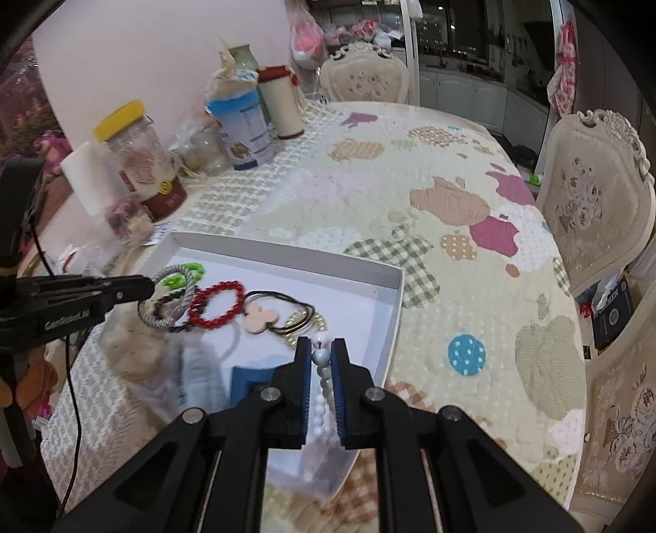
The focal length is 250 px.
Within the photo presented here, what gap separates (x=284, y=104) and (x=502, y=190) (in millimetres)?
482

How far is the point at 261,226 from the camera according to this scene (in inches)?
13.71

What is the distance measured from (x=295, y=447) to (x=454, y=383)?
0.178 meters

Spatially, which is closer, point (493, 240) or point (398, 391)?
point (398, 391)

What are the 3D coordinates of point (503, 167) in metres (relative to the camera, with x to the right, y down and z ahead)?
(0.377, -0.228, 0.362)

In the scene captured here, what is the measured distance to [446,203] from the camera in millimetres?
317

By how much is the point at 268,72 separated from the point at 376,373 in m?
0.584

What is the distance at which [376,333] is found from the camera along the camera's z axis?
0.223 metres

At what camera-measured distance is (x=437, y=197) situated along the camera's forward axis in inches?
12.88

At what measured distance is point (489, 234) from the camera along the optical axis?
271 mm

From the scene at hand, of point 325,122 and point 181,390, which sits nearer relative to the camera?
point 181,390

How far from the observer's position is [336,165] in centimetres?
42.1

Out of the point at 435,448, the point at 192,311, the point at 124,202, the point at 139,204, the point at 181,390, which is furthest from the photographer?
the point at 139,204

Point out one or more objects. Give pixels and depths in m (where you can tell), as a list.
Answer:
- white tray [393, 303]
- silver braided hair tie [163, 299]
- red bead bracelet [215, 303]
- white bead bracelet [322, 385]
- pink charm [258, 320]: 0.245 m

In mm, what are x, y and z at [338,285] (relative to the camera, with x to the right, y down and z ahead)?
(23, 5, 262)

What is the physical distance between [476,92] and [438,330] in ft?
10.492

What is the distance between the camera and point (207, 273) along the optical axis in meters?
0.307

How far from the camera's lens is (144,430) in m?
0.190
